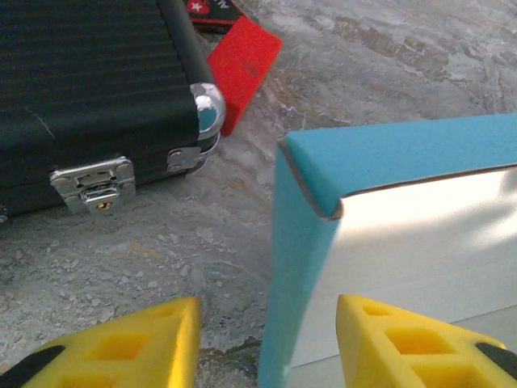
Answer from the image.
For a straight-on approach to the black case @ [111, 103], shift the end effector 5.1 cm to the left and 5.4 cm up.
Measured in the wrist cam image, the red block's vertical distance from the end effector's aim line is 6.3 cm up.
The axial distance from the jaws to the black case @ [111, 103] is 3.8 cm.
Measured along the approach axis, the fingertips are short of the red block by 11.8 cm.
